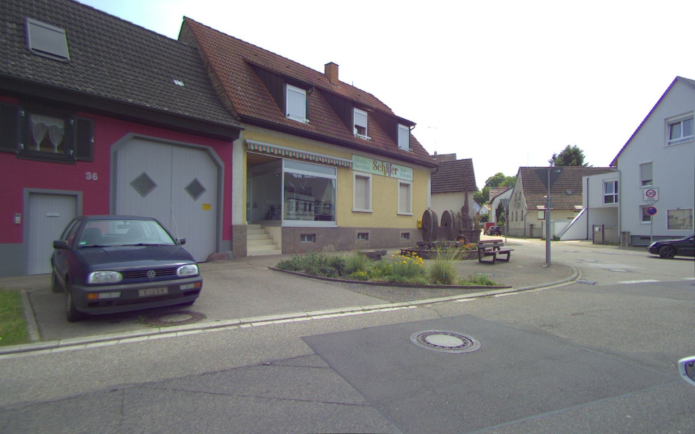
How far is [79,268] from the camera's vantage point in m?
4.58

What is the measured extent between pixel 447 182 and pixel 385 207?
13.2 m

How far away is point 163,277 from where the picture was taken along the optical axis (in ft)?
16.5

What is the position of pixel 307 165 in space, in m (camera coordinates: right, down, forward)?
(-1.94, -2.36, 16.23)

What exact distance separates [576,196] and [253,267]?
4862cm

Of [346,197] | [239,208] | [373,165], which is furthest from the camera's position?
[373,165]

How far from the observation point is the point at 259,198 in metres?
17.9

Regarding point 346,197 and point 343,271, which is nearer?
point 343,271

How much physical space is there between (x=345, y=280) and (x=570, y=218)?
126 feet

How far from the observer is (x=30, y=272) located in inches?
339

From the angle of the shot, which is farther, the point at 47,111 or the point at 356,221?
the point at 356,221

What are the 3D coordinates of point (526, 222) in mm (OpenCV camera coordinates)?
(23192, 424, 46802)

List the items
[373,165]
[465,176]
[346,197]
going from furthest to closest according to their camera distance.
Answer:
[465,176], [373,165], [346,197]

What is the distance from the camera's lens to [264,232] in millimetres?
14284

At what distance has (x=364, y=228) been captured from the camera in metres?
17.3

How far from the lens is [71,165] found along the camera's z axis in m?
9.22

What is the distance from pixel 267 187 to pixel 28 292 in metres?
12.1

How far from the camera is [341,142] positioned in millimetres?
15907

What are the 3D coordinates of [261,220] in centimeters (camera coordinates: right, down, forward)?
(-365, 1, 1476)

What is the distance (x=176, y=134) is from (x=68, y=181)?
3115mm

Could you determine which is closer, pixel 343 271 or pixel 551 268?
pixel 343 271

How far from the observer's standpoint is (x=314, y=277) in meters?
8.56

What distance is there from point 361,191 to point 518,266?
8.34 meters
